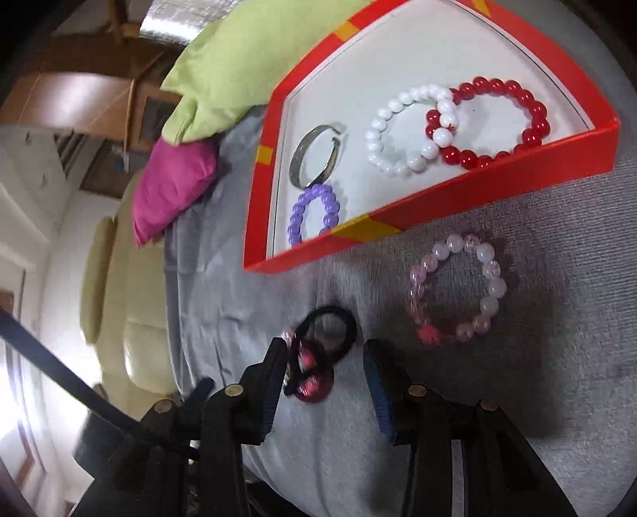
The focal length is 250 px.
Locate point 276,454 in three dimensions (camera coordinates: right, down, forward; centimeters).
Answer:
(-4.3, 16.1, 18.2)

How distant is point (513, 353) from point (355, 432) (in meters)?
0.095

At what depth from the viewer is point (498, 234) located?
0.080m

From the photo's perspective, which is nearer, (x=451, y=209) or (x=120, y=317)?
(x=451, y=209)

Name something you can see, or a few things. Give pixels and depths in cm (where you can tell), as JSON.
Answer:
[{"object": "purple bead bracelet", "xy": [315, 213]}, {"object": "pink bead bracelet", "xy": [458, 290]}, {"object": "red bead bracelet", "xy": [498, 123]}, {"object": "white bead bracelet", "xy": [410, 131]}, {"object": "beige sofa", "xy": [116, 271], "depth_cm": 66.0}, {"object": "black hair tie", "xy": [331, 322]}]

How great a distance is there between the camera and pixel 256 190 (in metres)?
0.235

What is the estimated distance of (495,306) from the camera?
7.5 centimetres

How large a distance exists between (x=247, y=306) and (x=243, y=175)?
0.254 m

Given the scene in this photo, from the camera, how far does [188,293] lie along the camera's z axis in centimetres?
55.4

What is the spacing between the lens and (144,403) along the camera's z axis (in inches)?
23.81

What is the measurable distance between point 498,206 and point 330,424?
15.1 centimetres

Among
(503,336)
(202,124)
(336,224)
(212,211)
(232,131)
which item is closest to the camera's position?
(503,336)

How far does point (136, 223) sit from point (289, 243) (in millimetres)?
626

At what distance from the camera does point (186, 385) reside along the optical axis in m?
0.523

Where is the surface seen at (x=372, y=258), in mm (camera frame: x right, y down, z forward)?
(28, -12, 133)

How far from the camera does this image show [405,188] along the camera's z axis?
11.8 cm

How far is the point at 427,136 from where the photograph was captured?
0.106 meters

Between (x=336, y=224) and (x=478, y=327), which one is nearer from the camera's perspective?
(x=478, y=327)
